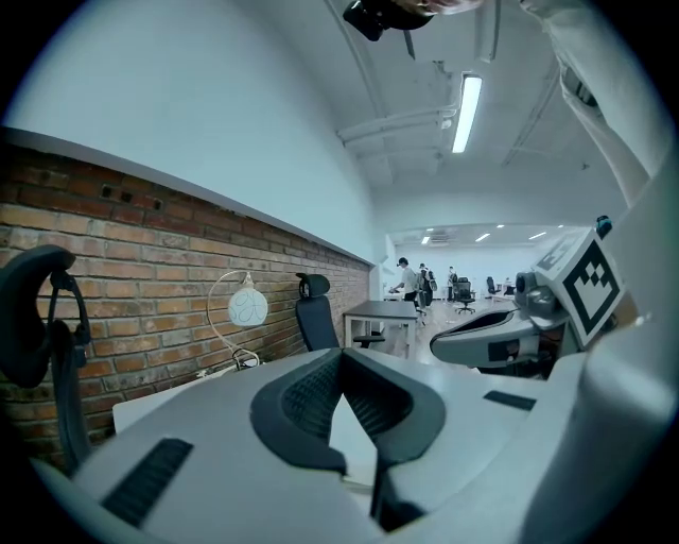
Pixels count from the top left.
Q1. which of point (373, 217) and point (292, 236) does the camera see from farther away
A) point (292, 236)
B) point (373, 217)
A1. B

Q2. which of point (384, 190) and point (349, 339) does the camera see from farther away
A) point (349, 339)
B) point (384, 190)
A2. B

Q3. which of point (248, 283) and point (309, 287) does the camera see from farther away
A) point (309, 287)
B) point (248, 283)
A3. A

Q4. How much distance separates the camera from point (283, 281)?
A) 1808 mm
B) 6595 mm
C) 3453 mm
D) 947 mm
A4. D

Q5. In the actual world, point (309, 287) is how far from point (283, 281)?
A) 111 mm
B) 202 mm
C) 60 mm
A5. B

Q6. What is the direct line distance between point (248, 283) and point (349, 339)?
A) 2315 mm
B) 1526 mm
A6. B

